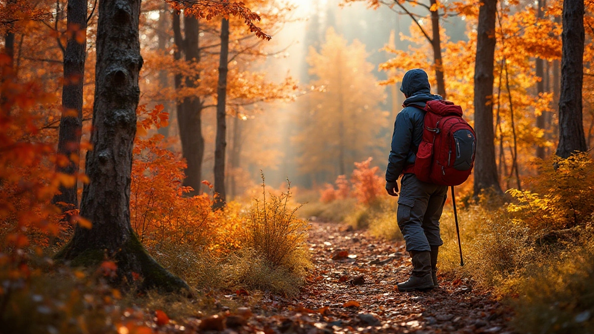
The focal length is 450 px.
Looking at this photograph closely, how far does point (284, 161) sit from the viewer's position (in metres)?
49.9

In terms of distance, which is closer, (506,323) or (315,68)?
(506,323)

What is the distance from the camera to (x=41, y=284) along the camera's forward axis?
2622 millimetres

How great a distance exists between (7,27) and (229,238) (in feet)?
14.6

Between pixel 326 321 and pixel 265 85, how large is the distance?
8.14 m

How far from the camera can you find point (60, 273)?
133 inches

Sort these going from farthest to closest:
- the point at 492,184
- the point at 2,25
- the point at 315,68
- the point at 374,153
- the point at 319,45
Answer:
the point at 319,45
the point at 374,153
the point at 315,68
the point at 492,184
the point at 2,25

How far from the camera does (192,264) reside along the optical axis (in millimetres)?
4759

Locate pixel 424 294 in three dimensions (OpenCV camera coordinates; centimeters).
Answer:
(140, 140, 495)

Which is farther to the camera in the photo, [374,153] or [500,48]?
[374,153]

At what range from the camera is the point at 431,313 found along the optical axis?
416cm

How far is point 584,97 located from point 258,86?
9.68 meters

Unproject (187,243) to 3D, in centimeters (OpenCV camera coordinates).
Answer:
(-136, 95, 558)

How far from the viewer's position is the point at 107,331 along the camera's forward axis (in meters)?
2.45

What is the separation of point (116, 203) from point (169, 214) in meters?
1.91

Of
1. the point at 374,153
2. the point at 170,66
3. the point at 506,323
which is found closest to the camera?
the point at 506,323

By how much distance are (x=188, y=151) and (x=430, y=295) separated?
26.8ft

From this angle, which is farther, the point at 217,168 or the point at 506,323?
the point at 217,168

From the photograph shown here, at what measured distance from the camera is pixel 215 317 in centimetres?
336

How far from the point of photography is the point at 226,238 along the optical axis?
6.35 m

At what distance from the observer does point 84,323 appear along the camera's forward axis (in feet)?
7.88

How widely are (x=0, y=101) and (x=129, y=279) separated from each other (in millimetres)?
1935

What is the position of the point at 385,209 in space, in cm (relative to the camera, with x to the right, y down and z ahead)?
(247, 119, 1256)
